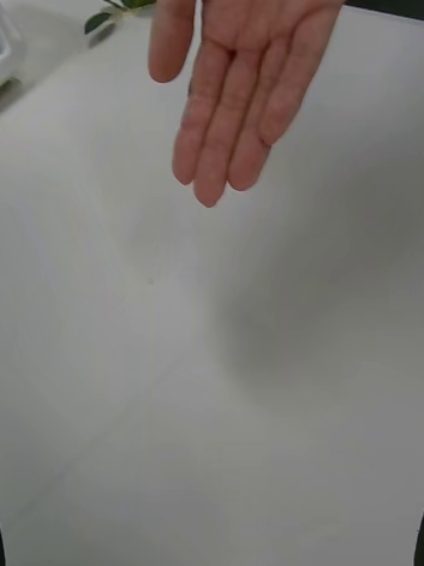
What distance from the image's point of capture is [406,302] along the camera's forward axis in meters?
0.261

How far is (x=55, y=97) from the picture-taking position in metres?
0.505

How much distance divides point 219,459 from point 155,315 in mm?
103

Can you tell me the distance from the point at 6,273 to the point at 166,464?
215 millimetres

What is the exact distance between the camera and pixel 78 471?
26.5 centimetres

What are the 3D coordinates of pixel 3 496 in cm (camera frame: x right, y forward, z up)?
(-12.3, 27.0, -12.6)

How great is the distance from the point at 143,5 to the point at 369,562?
588 millimetres

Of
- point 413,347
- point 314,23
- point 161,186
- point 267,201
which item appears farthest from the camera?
point 161,186

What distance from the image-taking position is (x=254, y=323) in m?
0.283

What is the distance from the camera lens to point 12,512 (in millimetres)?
263

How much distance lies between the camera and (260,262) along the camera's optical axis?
306 mm

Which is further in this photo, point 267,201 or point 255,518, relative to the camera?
point 267,201

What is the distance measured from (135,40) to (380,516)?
51.0 centimetres

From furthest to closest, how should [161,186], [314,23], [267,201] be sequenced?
[161,186]
[267,201]
[314,23]

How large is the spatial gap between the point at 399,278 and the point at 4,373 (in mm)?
263

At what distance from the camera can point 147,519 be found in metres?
0.239

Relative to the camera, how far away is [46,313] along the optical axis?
338mm

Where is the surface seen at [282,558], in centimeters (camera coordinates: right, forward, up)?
(3.2, 21.3, -12.5)

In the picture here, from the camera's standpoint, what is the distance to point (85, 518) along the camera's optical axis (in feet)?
0.817

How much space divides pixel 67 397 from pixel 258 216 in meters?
0.173

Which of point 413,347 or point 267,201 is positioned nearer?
point 413,347

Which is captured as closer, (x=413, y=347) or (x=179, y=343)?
(x=413, y=347)

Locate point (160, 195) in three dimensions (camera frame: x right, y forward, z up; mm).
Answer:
(-41, 370, 69)
